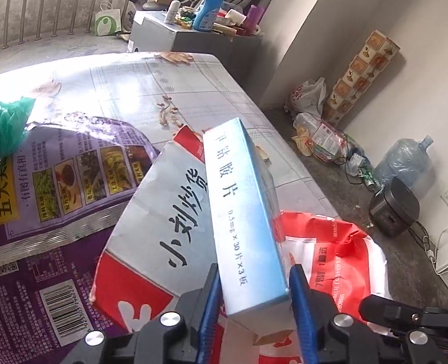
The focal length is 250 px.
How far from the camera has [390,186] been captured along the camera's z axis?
105.1 cm

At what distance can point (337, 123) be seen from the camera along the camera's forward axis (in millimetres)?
1587

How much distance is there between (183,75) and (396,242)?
1298 mm

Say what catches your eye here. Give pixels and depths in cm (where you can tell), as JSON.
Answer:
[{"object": "blue pill box", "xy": [242, 215], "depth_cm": 11.7}, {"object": "desk", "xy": [186, 95], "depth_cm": 35.7}, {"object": "red-and-white paper bag", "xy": [154, 232]}]

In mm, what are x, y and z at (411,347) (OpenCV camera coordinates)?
(56, 49, 48)

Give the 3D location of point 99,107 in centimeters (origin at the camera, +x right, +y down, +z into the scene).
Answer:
(-15.5, -9.4, 27.9)

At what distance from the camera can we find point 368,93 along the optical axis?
1429 millimetres

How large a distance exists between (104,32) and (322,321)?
7.373 feet

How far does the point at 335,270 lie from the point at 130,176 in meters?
0.180

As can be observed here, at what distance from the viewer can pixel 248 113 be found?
38.3 centimetres

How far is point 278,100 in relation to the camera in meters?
1.487

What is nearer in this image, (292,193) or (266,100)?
(292,193)

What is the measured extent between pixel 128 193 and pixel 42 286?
0.084 metres

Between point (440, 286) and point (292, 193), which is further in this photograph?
point (440, 286)

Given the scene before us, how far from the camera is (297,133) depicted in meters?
1.384

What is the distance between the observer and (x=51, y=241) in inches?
5.14

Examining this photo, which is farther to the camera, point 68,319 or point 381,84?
point 381,84

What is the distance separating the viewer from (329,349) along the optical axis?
5.8 cm
